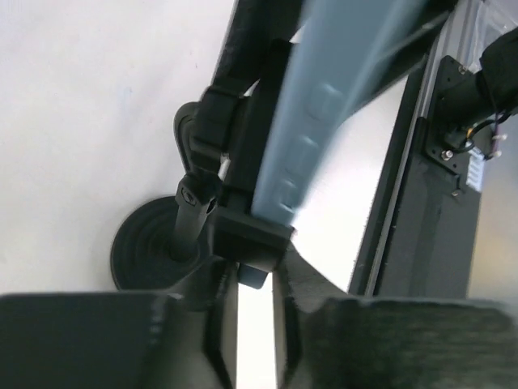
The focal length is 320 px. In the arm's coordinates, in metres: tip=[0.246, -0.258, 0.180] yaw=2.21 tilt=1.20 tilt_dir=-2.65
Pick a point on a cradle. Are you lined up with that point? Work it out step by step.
Cradle: pixel (251, 240)
Where the gripper would land, going straight down: (194, 265)
Error right in the image ≈ -0.023 m, ignoring height (the point only appears right of the landing spot because of the viewpoint)
Error up in the image ≈ -0.012 m, ignoring height (the point only appears above the landing spot because of the viewpoint)
Image right, in the arm's axes = (cos(yaw), sin(yaw)) = (cos(2.21), sin(2.21)) = (-0.597, 0.803)
Image up, in the arm's axes = (-sin(yaw), cos(yaw)) = (-0.803, -0.597)
Move = error right × image right + error up × image up = -0.023 × (-0.597, 0.803) + (-0.012) × (-0.803, -0.597) = (0.023, -0.011) m
Goal = tip + move = (0.246, -0.258) + (0.023, -0.011) = (0.269, -0.269) m
Distance to move = √(0.023² + (-0.011)²) = 0.025 m
Lined up (within 0.02 m)? 0.025 ≥ 0.02, so no
